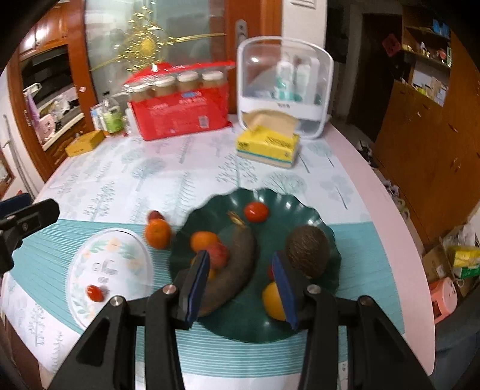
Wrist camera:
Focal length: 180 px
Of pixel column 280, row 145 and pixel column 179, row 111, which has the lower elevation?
Pixel column 280, row 145.
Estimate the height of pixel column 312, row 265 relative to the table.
Approx. 0.047 m.
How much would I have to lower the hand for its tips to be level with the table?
Approx. 0.124 m.
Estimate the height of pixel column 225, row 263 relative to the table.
Approx. 0.039 m.
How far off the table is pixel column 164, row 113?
Approx. 0.088 m.
